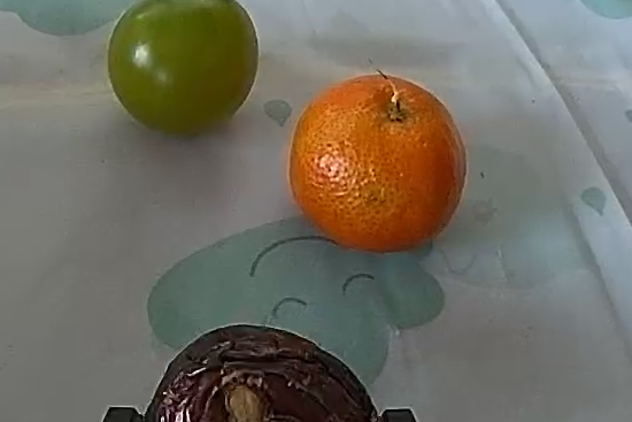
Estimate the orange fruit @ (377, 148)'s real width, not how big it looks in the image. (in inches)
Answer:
I'd say 1.5 in.
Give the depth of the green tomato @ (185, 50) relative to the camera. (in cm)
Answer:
15.4 cm, roughly.
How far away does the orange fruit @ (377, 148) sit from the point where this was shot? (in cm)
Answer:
14.6 cm from the camera.
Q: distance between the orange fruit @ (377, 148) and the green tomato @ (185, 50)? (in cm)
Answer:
Estimated: 4.8 cm.
